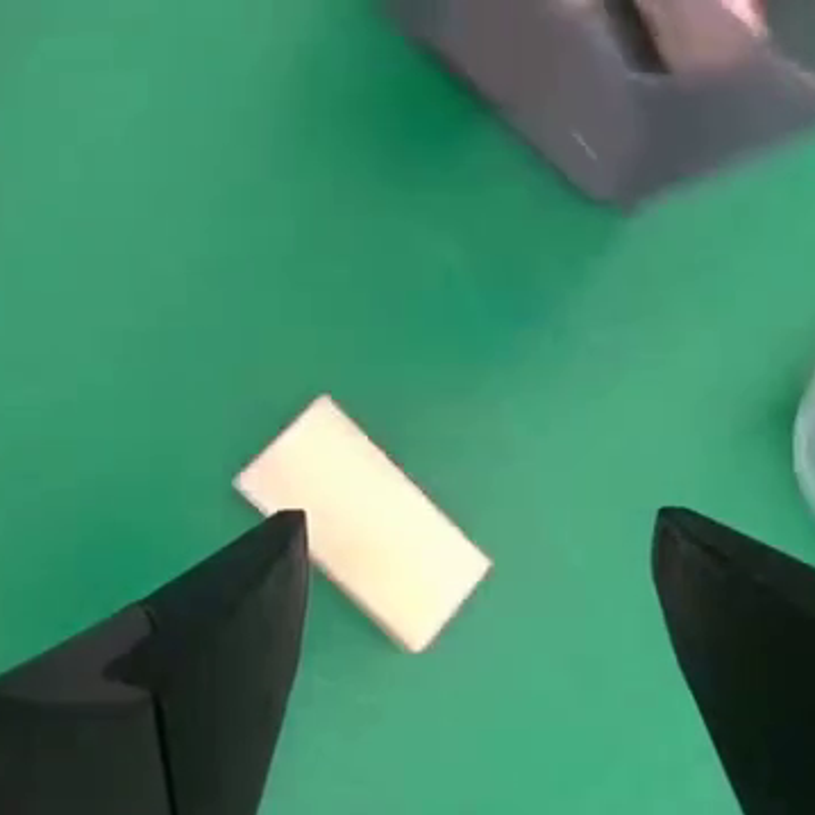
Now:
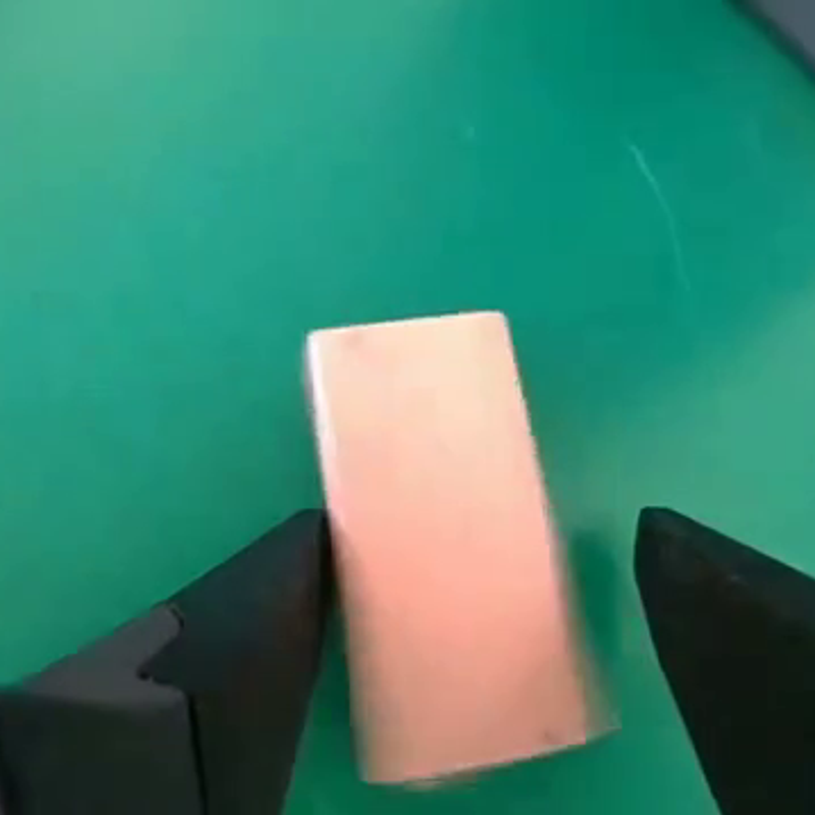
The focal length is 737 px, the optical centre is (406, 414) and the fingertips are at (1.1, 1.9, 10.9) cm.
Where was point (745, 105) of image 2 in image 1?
[494, 187]
